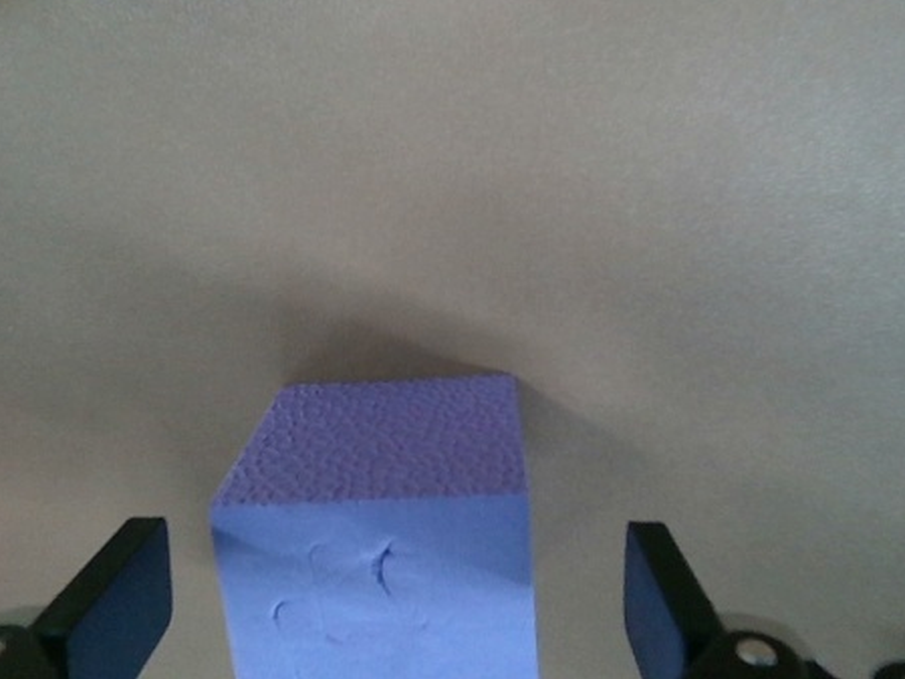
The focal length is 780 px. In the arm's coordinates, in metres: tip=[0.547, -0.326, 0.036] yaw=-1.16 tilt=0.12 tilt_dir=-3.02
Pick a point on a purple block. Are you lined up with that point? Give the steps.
Purple block: at (369, 514)
Spot straight below the gripper: (396, 565)
Gap right in the image ~ -0.003 m
Gap up in the image ~ 0.021 m
Image right, in the arm's axes = (cos(yaw), sin(yaw)) = (cos(-1.16), sin(-1.16)) = (0.399, -0.917)
Image up, in the arm's axes = (-sin(yaw), cos(yaw)) = (0.917, 0.399)
Move = gap right * image right + gap up * image up = -0.003 * (0.399, -0.917) + 0.021 * (0.917, 0.399) = (0.018, 0.011) m
New position = tip + move = (0.547, -0.326) + (0.018, 0.011) = (0.565, -0.315) m
Length of the move = sqrt(0.018**2 + 0.011**2) = 0.021 m
Lined up (within 0.02 m)? 0.021 >= 0.02, so no
